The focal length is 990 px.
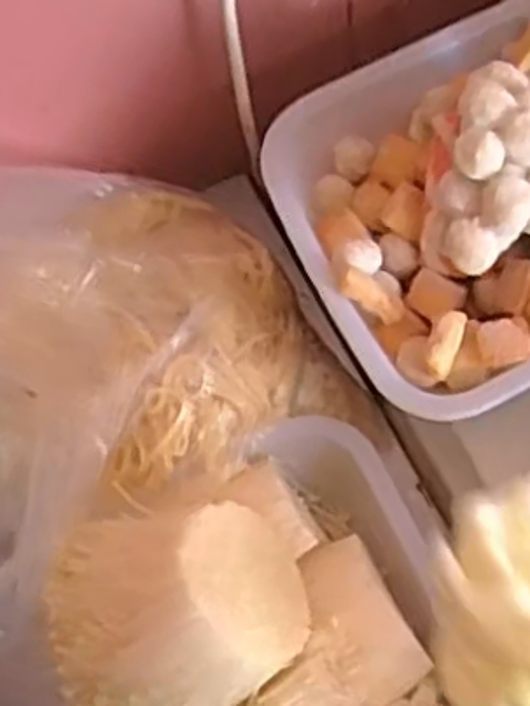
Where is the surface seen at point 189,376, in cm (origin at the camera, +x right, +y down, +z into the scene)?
(-4.3, 1.4, 58.1)

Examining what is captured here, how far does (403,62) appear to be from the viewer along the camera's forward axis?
58.0 centimetres

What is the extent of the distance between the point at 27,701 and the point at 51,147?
1.159 ft

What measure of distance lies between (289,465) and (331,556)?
0.239 feet

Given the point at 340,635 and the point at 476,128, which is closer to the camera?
the point at 476,128

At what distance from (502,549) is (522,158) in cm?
22.9

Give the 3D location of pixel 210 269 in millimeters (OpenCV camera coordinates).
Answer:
(-32, -51, 617)

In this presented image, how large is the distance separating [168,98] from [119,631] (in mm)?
332

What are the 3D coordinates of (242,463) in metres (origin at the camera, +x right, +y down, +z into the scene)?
(-0.013, 0.065, 0.578)

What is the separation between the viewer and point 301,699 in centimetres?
49.6

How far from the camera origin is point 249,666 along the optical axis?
0.484 meters

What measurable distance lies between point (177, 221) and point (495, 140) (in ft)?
0.837

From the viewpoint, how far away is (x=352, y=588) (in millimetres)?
542

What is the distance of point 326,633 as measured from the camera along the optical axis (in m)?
0.523

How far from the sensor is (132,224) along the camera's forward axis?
0.650 m

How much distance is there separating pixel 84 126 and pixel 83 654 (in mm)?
319

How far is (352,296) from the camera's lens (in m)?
0.525

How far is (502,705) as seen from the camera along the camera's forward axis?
11.87 inches

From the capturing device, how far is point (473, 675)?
30.8 centimetres
